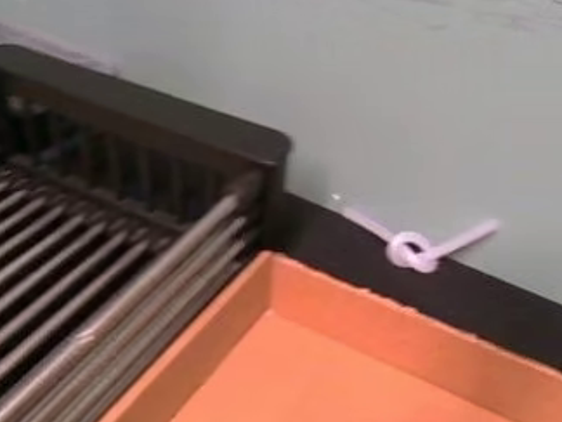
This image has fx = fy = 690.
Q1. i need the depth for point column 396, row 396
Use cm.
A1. roughly 33.8 centimetres

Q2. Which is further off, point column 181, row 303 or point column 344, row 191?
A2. point column 344, row 191

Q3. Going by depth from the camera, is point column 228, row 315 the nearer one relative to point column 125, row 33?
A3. yes

